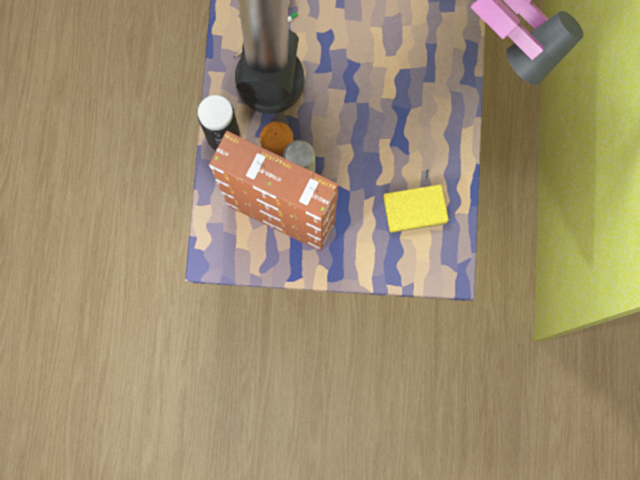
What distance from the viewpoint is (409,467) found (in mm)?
2318

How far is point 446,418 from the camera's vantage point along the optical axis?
233.8cm

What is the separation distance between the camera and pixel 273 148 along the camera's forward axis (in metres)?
1.73

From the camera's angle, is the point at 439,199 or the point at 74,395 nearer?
the point at 439,199

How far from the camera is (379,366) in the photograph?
2359mm

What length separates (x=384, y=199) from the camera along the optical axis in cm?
173.5

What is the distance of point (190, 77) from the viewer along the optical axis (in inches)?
97.84

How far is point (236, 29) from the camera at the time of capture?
181.1cm

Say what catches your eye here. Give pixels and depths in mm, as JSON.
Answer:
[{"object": "cup", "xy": [554, 46], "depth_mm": 1411}, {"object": "box", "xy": [275, 190], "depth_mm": 1444}]

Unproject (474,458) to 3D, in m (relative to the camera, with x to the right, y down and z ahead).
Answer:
(0.368, 0.521, 2.322)

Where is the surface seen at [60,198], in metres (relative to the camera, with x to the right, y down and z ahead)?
(-0.648, -0.104, 2.430)

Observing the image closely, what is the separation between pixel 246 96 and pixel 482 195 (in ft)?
2.89

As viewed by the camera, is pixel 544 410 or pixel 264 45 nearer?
pixel 264 45

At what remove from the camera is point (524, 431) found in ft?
7.65

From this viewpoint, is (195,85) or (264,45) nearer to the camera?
(264,45)

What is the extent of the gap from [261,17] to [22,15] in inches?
52.19

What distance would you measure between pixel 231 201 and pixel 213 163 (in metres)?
0.23

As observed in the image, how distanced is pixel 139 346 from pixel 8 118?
673 millimetres
